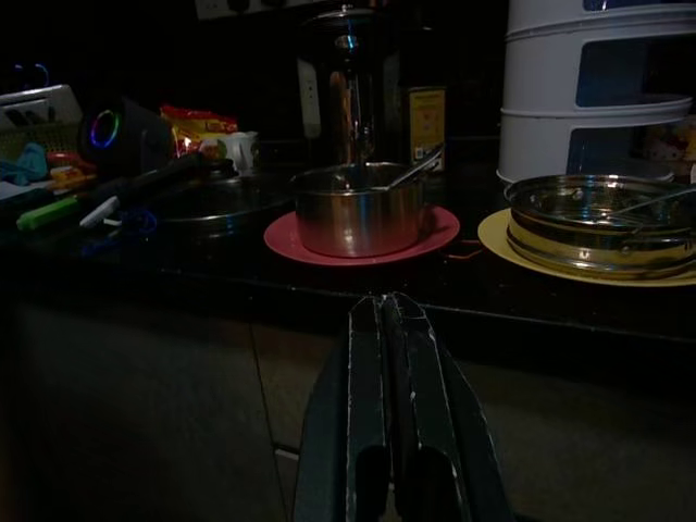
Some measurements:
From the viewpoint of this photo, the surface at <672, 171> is 61 centimetres away.
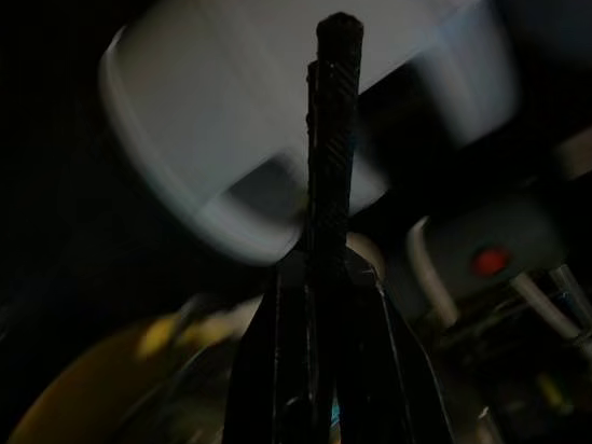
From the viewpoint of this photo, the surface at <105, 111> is 30 centimetres away.
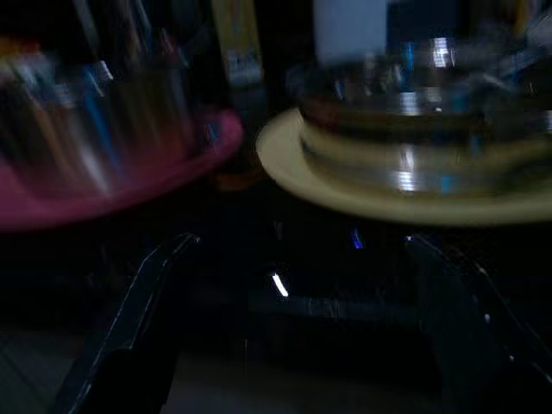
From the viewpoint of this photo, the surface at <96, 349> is 6 centimetres away.
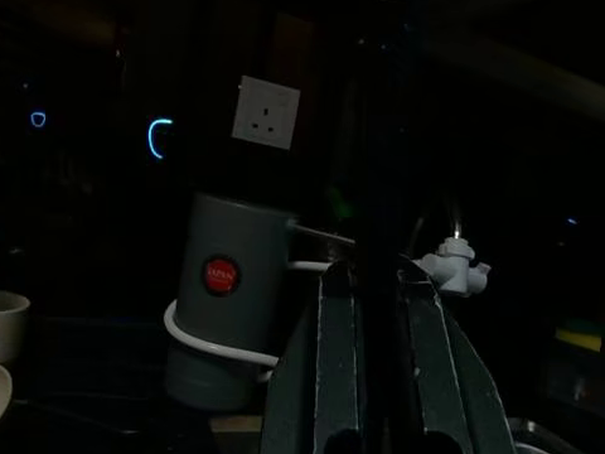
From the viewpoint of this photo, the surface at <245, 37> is 67 centimetres away.
